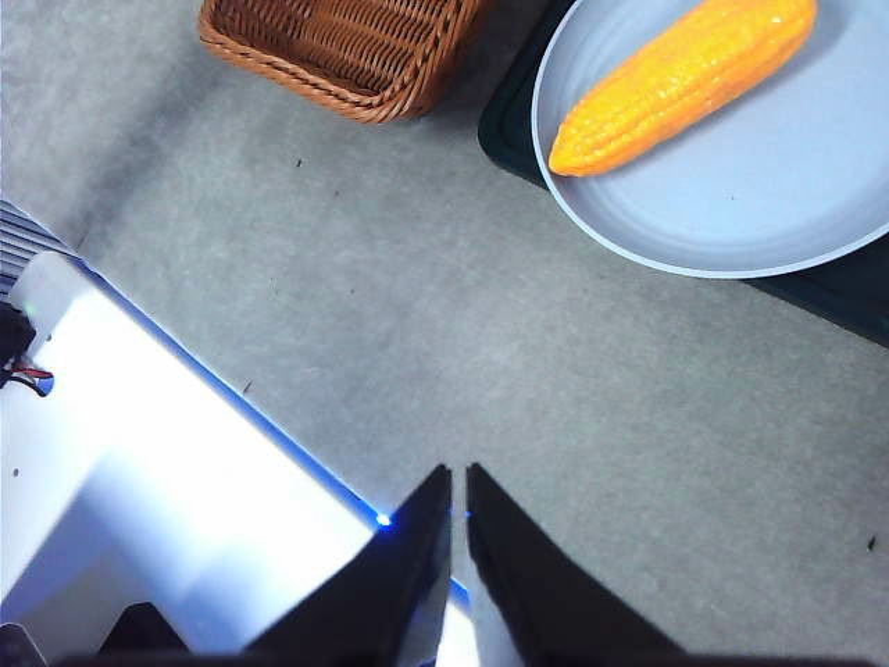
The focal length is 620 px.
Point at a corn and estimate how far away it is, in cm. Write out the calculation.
Location: (681, 82)
Opposite edges: (652, 40), (703, 116)
Size in the image = sqrt((703 - 652)^2 + (116 - 40)^2) = 92 px
Real size: about 4.3 cm
Distance from the camera = focal length * real size / size in the image = 620 * 4.3 / 92 = 29.0 cm
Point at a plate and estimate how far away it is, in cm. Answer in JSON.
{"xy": [778, 195], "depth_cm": 30.3}
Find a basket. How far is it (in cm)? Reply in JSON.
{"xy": [341, 47], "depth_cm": 43.9}
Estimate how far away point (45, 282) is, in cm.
52.2
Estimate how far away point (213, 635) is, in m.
0.378
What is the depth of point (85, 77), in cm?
57.0
